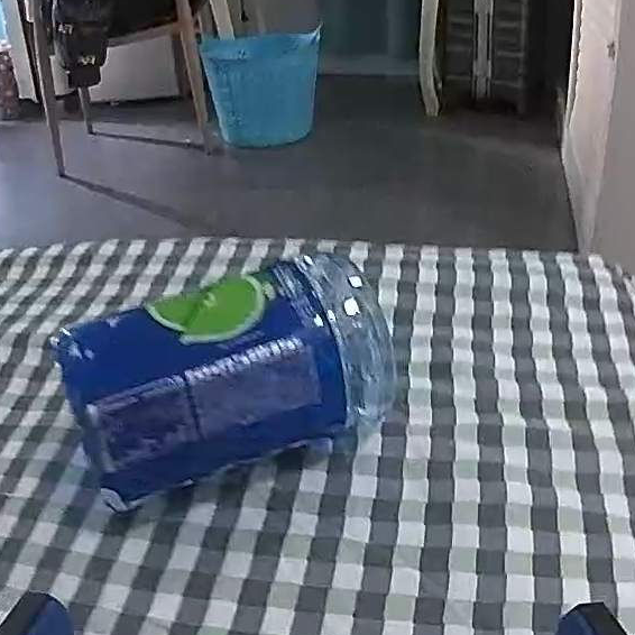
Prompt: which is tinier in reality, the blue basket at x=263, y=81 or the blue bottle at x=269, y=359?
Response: the blue bottle

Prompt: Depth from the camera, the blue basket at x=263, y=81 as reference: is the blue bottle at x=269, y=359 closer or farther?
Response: closer

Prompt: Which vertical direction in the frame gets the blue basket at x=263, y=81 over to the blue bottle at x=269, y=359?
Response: down

